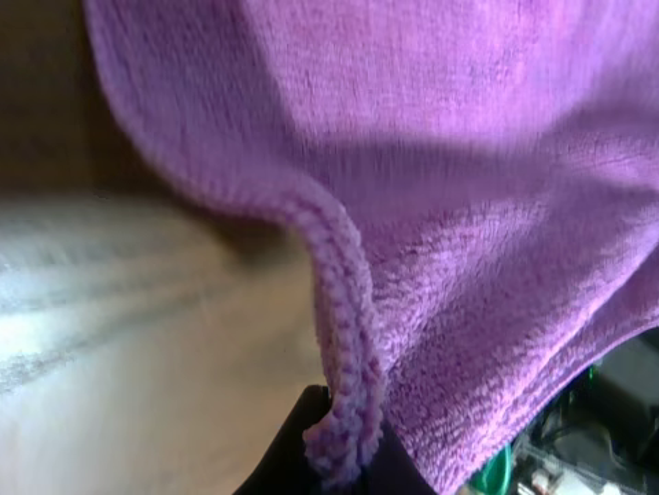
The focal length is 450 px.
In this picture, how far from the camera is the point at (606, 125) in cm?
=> The point at (606, 125) appears at a camera distance of 21.1 centimetres.
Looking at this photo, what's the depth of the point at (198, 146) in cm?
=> The distance between the lens and the point at (198, 146) is 10.0 centimetres.
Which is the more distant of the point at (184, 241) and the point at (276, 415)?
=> Looking at the point at (184, 241) and the point at (276, 415), the one further back is the point at (276, 415).
